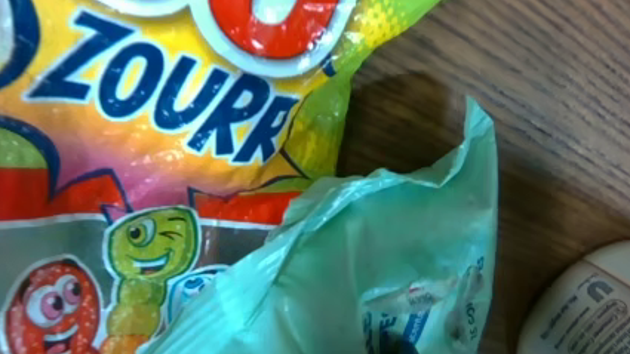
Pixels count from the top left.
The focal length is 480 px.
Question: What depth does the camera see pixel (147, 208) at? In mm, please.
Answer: About 86 mm

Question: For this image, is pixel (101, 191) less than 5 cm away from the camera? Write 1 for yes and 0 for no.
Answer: 0

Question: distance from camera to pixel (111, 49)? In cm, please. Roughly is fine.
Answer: About 7 cm

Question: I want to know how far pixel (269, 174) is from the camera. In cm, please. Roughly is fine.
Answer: About 9 cm

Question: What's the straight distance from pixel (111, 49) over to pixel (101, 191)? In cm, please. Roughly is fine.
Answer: About 2 cm

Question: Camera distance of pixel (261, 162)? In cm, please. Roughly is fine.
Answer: About 9 cm

